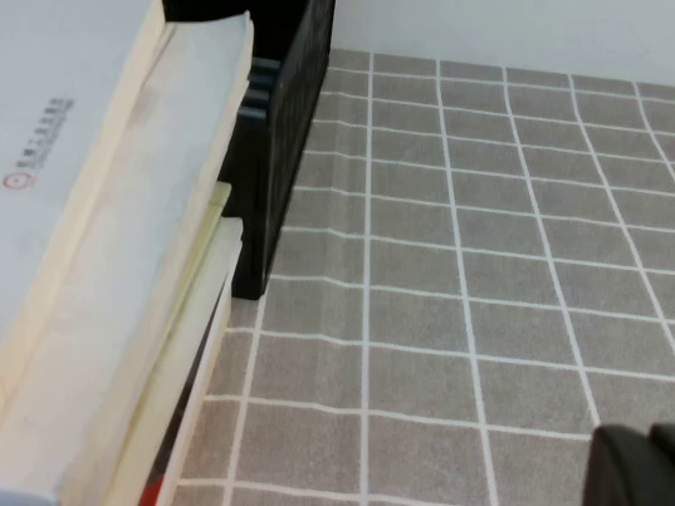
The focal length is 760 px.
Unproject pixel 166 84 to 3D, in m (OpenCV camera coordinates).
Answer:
(-0.055, -0.054, 0.247)

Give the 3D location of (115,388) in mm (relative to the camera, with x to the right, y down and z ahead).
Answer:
(-47, 29, 160)

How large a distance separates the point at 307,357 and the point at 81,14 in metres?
0.162

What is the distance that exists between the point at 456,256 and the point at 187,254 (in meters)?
0.214

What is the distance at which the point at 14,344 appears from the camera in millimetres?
156

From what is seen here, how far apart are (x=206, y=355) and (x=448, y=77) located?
356mm

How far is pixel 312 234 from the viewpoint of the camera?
40.1 centimetres

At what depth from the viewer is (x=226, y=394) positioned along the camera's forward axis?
1.016ft

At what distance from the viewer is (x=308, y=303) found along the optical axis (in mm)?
359

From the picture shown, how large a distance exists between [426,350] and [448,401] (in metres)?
0.029

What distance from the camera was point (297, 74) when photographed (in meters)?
0.365

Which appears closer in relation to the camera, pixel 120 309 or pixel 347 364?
pixel 120 309

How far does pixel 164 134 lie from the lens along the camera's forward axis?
0.228m

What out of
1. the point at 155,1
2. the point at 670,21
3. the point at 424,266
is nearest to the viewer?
the point at 155,1

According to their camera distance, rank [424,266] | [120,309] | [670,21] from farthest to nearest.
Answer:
1. [670,21]
2. [424,266]
3. [120,309]

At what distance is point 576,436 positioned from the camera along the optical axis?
317 millimetres

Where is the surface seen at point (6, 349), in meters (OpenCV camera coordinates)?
(-0.066, 0.019, 0.153)

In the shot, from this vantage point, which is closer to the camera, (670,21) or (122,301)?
(122,301)

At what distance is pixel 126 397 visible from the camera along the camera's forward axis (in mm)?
167

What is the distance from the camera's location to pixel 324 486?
282 millimetres

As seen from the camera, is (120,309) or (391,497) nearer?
(120,309)

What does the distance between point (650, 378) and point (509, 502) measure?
0.349 feet

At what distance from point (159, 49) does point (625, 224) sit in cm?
29.6
